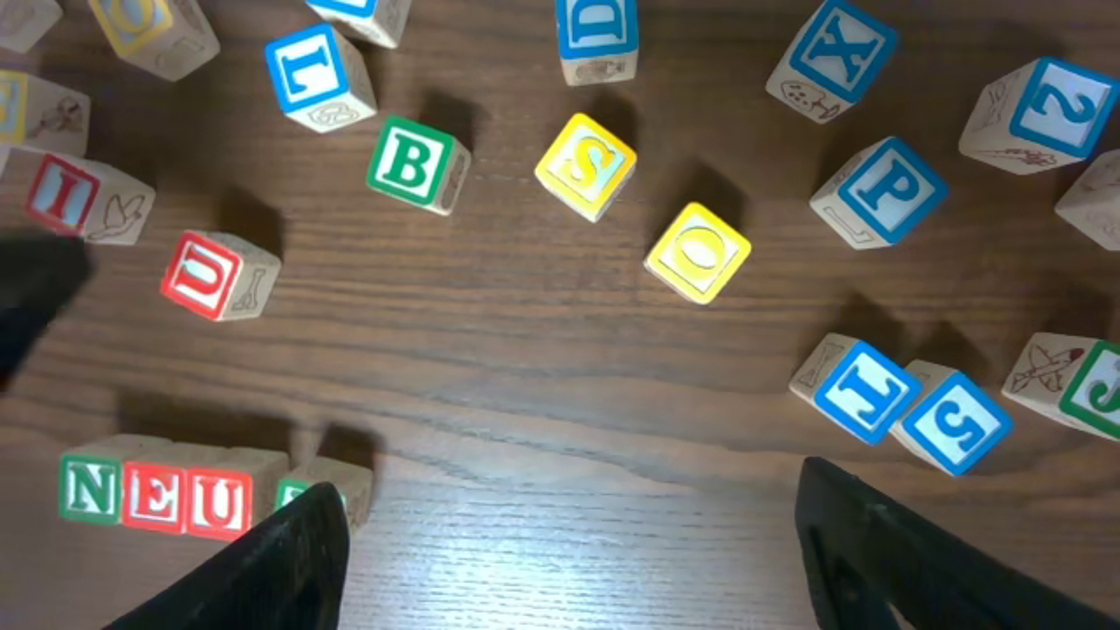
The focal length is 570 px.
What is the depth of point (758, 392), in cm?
24.7
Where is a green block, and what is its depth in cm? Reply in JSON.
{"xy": [91, 475], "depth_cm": 24.7}
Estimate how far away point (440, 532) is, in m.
0.26
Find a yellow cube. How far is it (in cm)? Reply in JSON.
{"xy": [585, 168], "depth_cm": 21.9}
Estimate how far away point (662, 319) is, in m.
0.25
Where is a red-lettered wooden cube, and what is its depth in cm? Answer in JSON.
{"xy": [223, 272], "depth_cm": 23.6}
